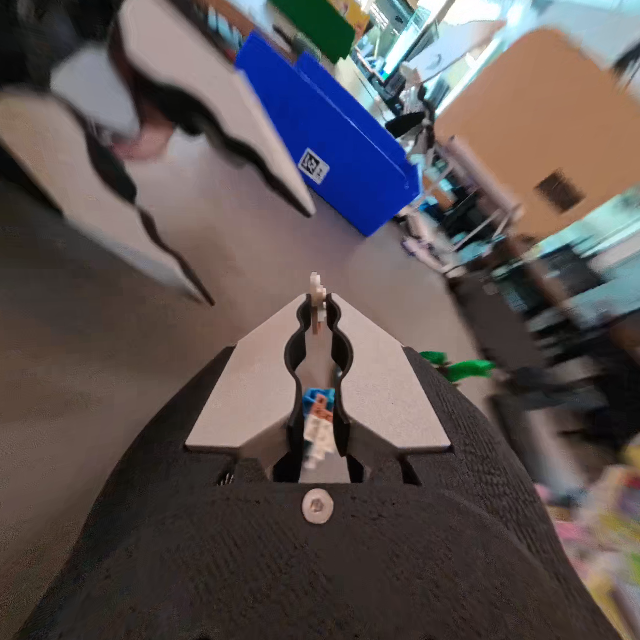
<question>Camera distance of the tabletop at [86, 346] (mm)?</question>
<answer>The depth is 137 millimeters.</answer>
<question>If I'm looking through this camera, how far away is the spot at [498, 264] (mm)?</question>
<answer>It's 2385 millimeters away.</answer>
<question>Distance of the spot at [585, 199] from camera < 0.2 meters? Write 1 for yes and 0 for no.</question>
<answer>0</answer>
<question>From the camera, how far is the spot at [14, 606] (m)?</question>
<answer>0.087 meters, roughly.</answer>
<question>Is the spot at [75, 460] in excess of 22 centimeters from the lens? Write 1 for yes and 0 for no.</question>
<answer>0</answer>
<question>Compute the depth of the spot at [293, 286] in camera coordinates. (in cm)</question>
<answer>Maybe 26.2 centimeters.</answer>
